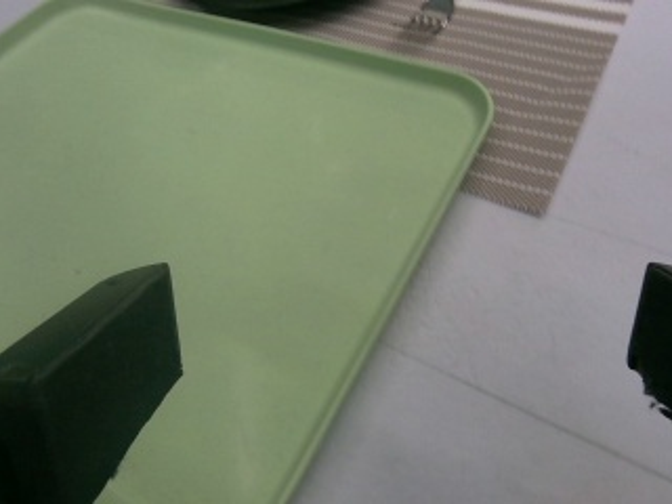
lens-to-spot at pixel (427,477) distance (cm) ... 16.4
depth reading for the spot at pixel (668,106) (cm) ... 23.3
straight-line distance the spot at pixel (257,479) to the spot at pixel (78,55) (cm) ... 33.6
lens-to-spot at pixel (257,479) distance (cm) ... 17.2
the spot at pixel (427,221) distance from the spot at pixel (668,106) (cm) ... 14.9
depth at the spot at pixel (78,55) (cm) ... 35.1
